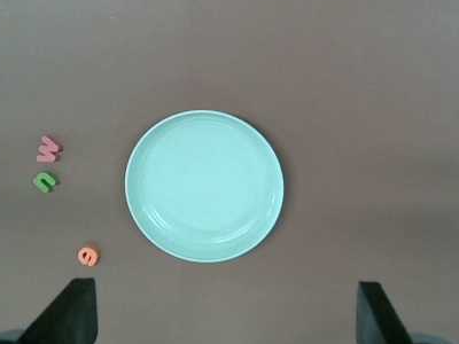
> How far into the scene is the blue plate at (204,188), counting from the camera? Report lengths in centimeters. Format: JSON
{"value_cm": 57.7}
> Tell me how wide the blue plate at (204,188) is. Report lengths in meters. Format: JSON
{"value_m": 0.198}
